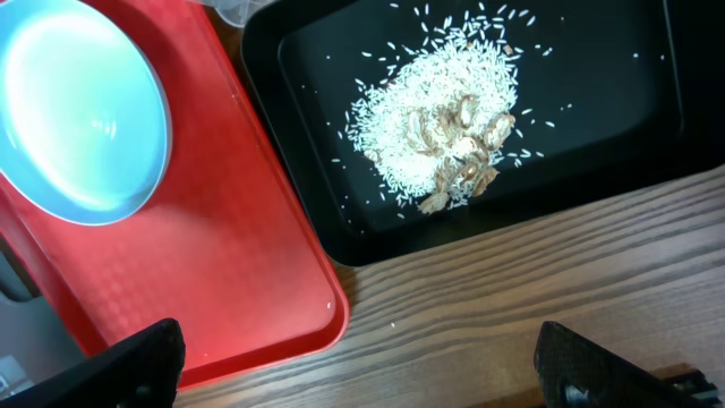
| measured distance the surface at (304, 151) to the surface at (143, 173) (centimetres) | 15.0 |
| Euclidean distance the surface at (387, 254) to the surface at (578, 343) (centimetres) | 20.5 |
| the surface at (387, 254)/the surface at (578, 343) farther from lens | surface at (387, 254) |
| camera proximity the surface at (419, 109) vs the surface at (143, 173) | surface at (419, 109) |
| the surface at (255, 230) distance to camera (centimetres) | 32.2 |
| the surface at (80, 209) ↔ the surface at (419, 109) distance (centimetres) | 32.0 |
| camera range to the surface at (80, 209) (centimetres) | 33.9 |
